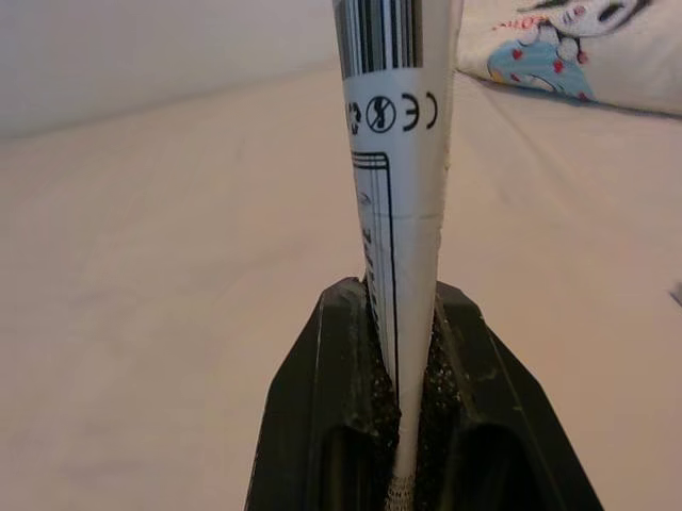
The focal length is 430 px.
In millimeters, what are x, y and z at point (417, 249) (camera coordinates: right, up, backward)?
(11, 0, -63)

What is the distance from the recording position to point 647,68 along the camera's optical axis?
1.396ft

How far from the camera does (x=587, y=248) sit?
31.8cm

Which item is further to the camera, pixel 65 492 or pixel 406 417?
pixel 65 492

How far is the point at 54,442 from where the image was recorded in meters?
0.265

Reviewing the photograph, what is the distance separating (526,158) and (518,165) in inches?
0.64

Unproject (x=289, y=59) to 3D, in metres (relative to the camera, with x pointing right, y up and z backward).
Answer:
(-0.101, 0.382, -0.861)

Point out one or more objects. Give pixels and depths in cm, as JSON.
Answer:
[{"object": "flattened white tube", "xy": [399, 150], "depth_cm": 6.2}]

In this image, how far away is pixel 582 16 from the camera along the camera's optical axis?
0.459 meters

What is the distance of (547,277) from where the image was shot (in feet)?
0.998

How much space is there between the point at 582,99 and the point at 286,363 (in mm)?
553

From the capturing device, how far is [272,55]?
0.856m

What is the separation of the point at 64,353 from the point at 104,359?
0.039m

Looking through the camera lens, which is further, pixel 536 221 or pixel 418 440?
pixel 536 221

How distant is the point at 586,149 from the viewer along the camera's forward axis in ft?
1.380

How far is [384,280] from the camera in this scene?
0.210 feet

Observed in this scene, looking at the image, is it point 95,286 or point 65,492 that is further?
point 95,286

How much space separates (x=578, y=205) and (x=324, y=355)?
14.16 inches
